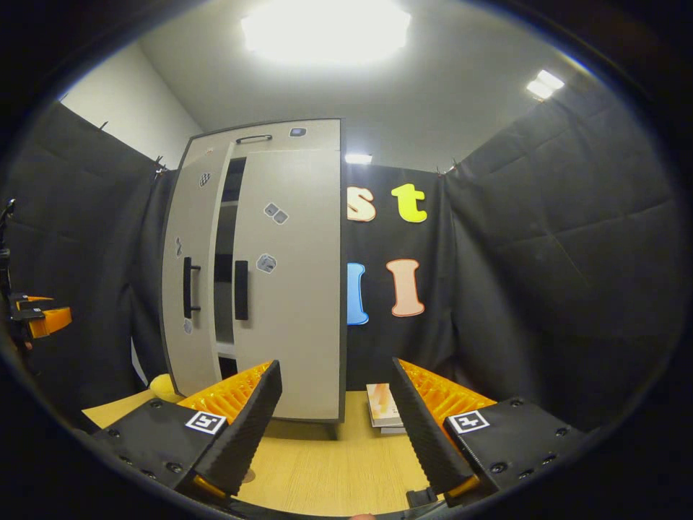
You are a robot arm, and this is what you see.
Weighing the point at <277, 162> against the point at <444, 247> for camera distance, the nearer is the point at <277, 162>.
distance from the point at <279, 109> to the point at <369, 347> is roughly 274.2 cm
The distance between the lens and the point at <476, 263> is 99.8 cm.
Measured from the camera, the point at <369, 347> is 100.4 cm away.
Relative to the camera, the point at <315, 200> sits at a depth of 52.4 cm.
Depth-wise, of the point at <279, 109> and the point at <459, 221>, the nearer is the point at <459, 221>.
